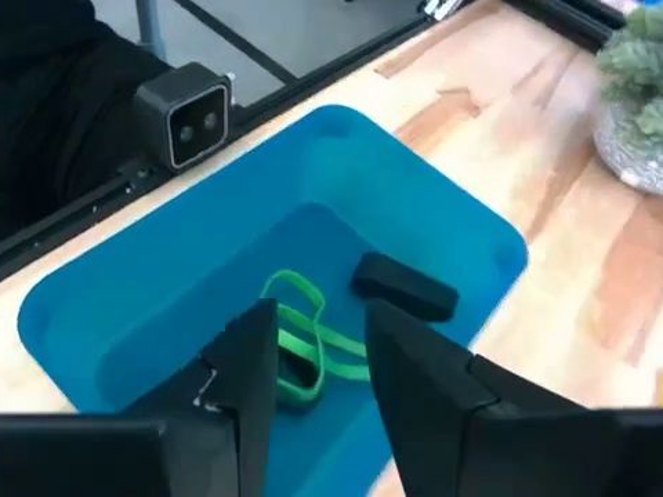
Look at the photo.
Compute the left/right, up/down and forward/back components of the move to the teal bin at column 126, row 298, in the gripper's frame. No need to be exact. left: 8 cm, down: 4 cm and forward: 9 cm
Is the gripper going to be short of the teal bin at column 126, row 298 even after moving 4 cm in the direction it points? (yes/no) yes
